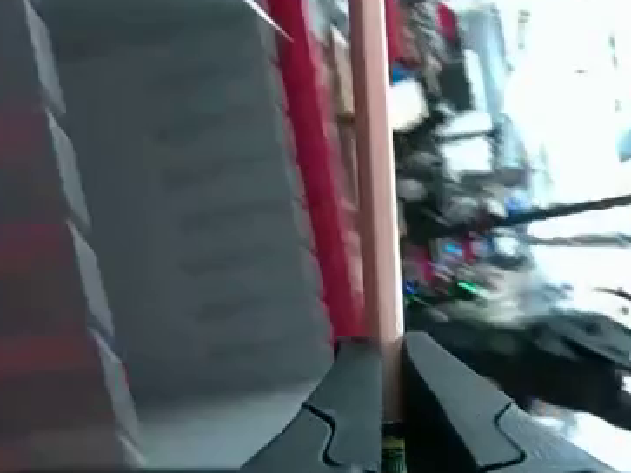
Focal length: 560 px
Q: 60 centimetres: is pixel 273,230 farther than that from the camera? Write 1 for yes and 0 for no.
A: 0
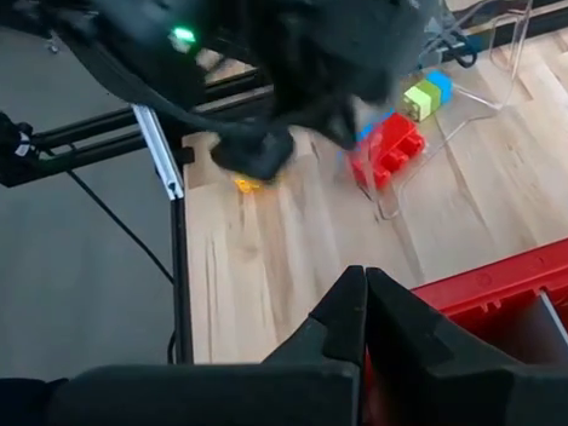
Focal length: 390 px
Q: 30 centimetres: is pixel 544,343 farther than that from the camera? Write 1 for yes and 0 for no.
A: 0
